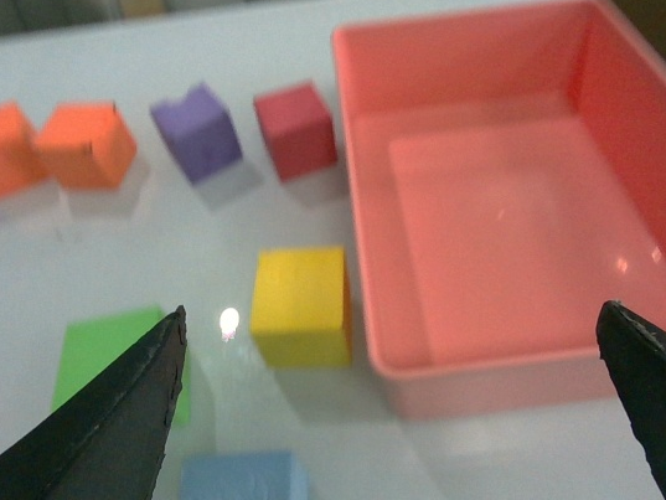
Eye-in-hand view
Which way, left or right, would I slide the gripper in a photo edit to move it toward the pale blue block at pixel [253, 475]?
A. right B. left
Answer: B
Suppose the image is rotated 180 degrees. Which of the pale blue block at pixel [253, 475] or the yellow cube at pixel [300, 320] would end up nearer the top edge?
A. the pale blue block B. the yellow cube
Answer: A
